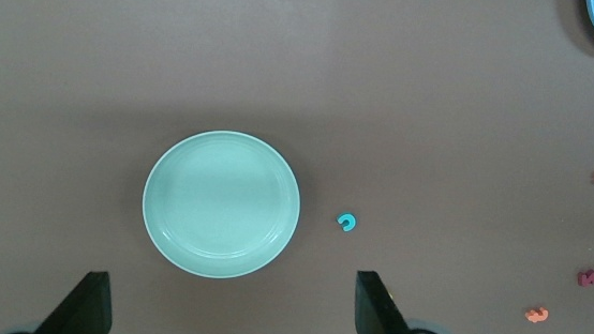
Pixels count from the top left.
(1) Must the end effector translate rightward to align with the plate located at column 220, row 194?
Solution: No
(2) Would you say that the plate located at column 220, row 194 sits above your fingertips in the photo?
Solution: Yes.
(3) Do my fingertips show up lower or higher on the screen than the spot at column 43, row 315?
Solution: In the image, the fingertips appear higher than the spot at column 43, row 315.
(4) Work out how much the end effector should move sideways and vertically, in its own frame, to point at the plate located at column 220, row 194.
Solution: To center the plate located at column 220, row 194 on the tool axis, the gripper moves 43 mm to the left and 63 mm down.
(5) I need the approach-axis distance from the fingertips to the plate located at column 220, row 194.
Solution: Measured along the approach axis, the fingertips are short of the plate located at column 220, row 194 by 375 mm.
